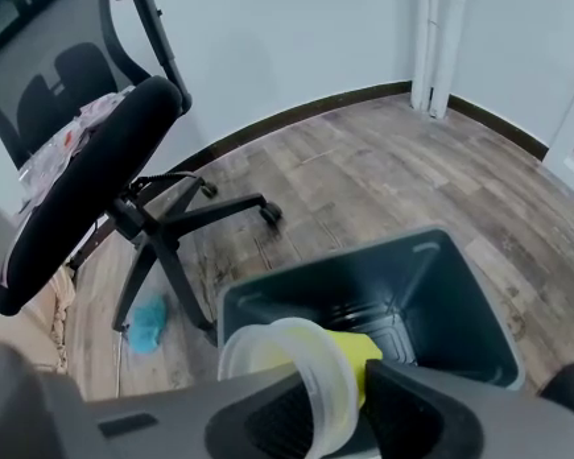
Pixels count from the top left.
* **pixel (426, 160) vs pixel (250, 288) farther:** pixel (426, 160)
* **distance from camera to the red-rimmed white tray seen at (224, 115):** can't see any red-rimmed white tray
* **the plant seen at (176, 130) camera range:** can't see any plant
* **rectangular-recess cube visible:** N
